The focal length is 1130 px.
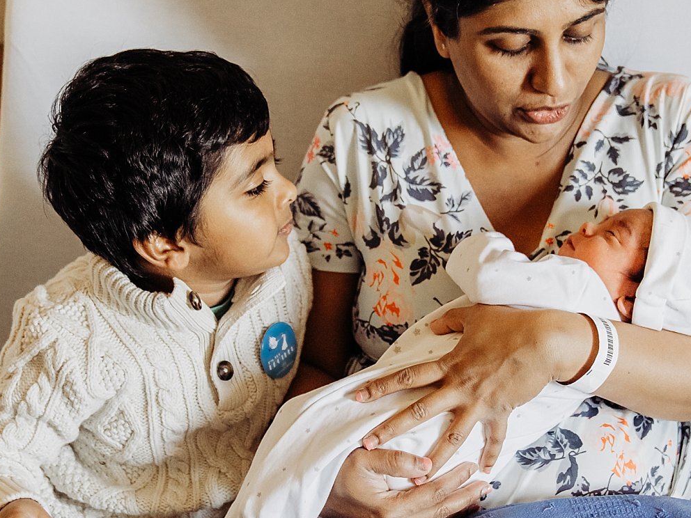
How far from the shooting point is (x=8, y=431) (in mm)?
1250

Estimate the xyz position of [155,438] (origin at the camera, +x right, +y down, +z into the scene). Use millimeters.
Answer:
(-216, 205, 1300)

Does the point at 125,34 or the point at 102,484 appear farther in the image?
the point at 125,34

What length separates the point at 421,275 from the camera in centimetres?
139

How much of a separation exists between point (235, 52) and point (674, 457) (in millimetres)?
817

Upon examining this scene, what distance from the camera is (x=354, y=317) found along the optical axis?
57.4 inches

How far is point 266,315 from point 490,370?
31 centimetres

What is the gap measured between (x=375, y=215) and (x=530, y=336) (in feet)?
1.08

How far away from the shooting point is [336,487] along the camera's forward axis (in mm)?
1192

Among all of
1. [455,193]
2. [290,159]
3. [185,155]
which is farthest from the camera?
[290,159]

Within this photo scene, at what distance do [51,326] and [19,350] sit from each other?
49 mm

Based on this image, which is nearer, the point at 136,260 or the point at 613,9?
the point at 136,260

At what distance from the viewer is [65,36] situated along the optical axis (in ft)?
5.30

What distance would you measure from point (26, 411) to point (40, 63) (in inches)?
22.4

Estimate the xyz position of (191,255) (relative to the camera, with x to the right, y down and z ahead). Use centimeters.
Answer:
(-17, 0, 127)

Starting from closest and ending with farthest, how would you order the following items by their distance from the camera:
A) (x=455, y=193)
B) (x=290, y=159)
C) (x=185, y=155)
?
(x=185, y=155)
(x=455, y=193)
(x=290, y=159)

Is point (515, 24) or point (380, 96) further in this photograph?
point (380, 96)

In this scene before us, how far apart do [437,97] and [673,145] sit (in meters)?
0.30

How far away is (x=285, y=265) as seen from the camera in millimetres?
1391

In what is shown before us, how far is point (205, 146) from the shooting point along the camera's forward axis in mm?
1186

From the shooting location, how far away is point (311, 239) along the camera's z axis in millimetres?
1452

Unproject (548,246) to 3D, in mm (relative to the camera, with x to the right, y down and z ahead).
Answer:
(242, -15, 1334)

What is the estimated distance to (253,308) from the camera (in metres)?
1.33
